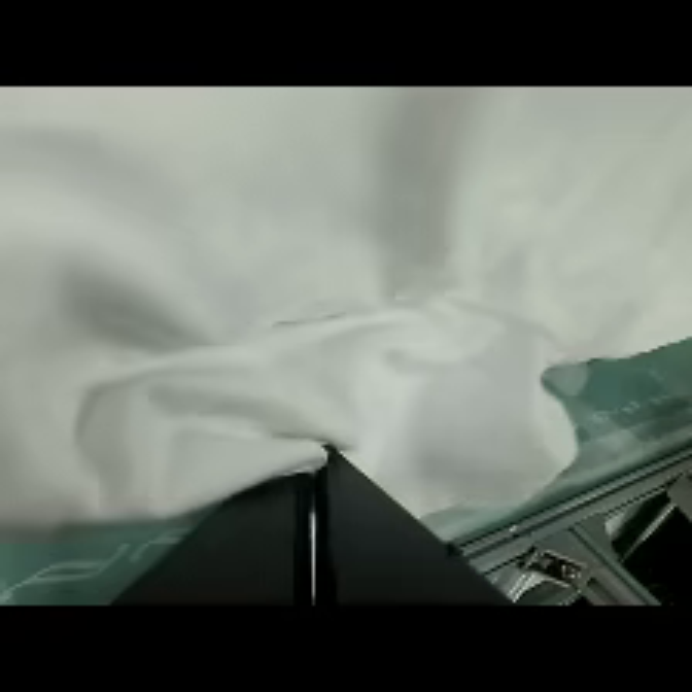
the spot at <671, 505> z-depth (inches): 21.8
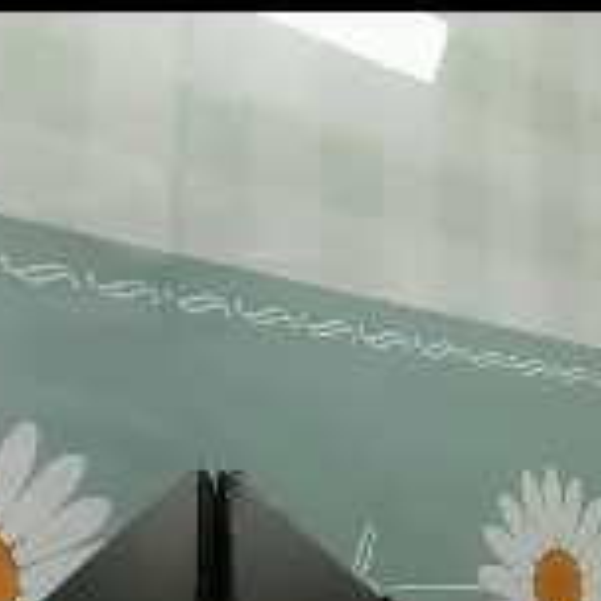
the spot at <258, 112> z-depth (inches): 16.9
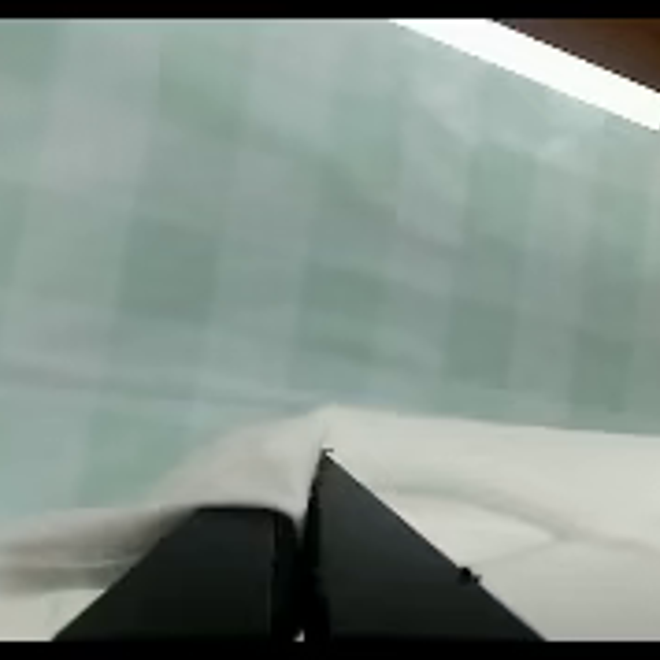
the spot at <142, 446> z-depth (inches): 13.7
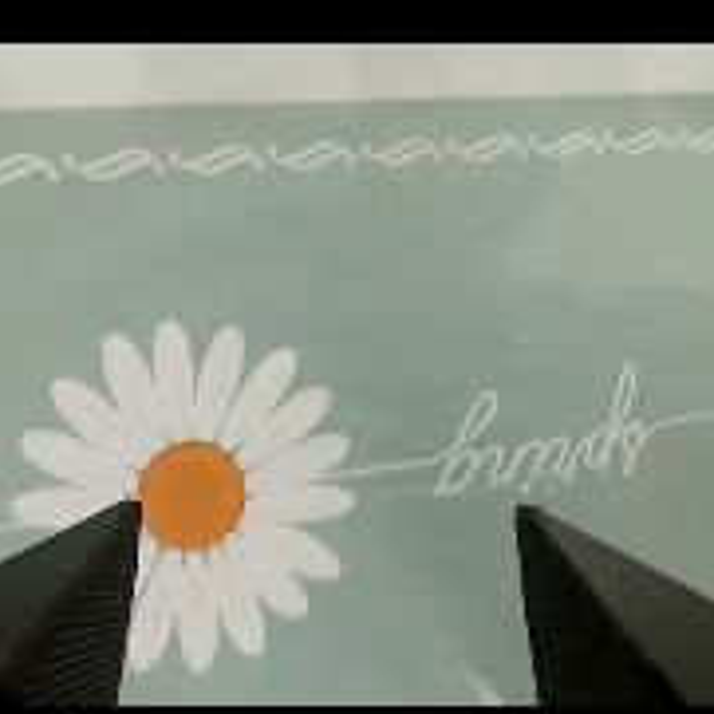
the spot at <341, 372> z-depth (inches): 13.6
